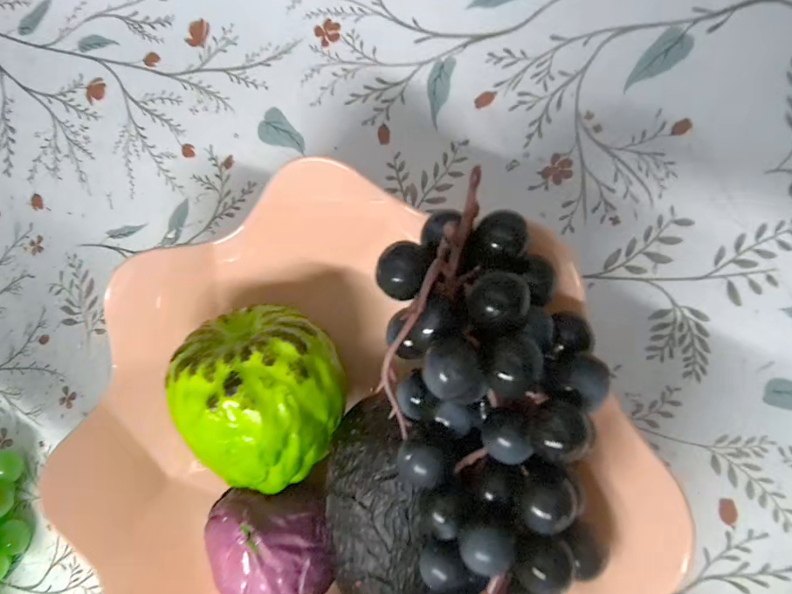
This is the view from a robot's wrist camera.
**Would the fruit bowl @ column 126, row 486 be right of centre in a horizontally flipped copy of this image?**
yes

**Panning which way, right or left, would be sensible if you want the fruit bowl @ column 126, row 486 centred in the shot?**
left

